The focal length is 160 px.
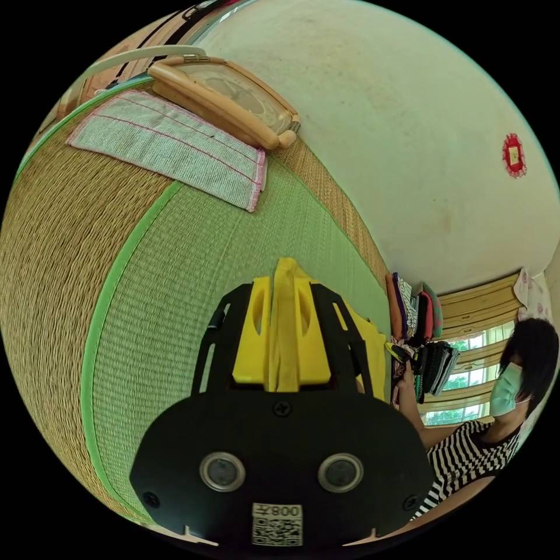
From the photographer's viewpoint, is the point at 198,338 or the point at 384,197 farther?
the point at 384,197

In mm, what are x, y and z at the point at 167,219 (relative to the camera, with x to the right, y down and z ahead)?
(-150, -85, 175)

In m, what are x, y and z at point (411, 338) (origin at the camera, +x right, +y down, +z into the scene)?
(1.232, 0.519, 1.210)

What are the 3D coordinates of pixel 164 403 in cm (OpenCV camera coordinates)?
(-13.6, 13.9, 12.9)

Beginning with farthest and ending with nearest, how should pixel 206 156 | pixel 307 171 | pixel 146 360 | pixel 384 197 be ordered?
pixel 384 197 → pixel 307 171 → pixel 206 156 → pixel 146 360

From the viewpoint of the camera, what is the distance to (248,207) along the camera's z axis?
267 mm

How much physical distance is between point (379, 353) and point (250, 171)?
2.685ft

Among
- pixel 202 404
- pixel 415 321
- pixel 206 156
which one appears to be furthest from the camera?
pixel 415 321

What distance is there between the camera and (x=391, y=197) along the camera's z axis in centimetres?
70.2

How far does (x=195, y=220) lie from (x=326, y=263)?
35.3cm

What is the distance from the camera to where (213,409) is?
0.147 ft

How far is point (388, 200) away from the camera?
0.725m

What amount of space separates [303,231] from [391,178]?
26.17 inches

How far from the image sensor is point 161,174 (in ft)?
0.558

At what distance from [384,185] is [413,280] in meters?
1.182

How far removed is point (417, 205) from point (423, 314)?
110.1 cm

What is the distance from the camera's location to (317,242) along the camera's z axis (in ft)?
1.421

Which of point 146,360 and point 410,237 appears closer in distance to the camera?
point 146,360

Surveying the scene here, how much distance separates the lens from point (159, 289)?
15.8cm

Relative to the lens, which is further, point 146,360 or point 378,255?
point 378,255

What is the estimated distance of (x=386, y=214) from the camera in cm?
81.8

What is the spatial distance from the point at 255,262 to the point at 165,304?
0.155 metres

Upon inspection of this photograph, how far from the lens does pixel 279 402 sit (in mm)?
49
